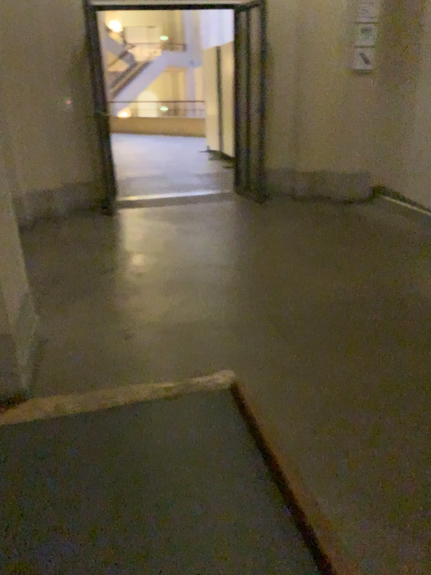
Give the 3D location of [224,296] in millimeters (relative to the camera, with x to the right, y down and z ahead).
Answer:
(66, 102, 3215)

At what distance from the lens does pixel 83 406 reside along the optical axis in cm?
208

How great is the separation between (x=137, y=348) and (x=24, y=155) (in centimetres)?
322

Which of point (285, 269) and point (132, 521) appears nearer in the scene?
point (132, 521)

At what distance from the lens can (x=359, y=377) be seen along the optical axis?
2.29m

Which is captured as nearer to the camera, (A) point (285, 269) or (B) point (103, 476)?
(B) point (103, 476)

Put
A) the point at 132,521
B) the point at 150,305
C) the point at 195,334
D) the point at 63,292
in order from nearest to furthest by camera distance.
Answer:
1. the point at 132,521
2. the point at 195,334
3. the point at 150,305
4. the point at 63,292

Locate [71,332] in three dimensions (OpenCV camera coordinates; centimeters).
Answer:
(-82, 29, 278)

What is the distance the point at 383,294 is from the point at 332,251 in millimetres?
890

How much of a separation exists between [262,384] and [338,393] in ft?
1.14

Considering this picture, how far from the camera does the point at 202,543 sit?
53.7 inches

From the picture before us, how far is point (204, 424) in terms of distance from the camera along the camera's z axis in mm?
1932

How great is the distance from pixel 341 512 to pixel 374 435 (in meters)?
0.41

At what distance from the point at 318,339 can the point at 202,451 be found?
3.65ft

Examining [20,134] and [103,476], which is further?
[20,134]

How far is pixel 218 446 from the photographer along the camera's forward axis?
70.3 inches

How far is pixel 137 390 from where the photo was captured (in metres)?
2.18

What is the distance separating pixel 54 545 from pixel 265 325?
5.55 feet

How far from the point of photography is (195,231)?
463 cm

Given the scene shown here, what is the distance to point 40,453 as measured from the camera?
5.90 ft

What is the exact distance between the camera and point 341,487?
5.48 feet

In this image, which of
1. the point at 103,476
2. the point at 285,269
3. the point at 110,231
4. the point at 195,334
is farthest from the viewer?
the point at 110,231

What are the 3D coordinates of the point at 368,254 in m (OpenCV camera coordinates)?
(1.25, -0.22, 3.92)
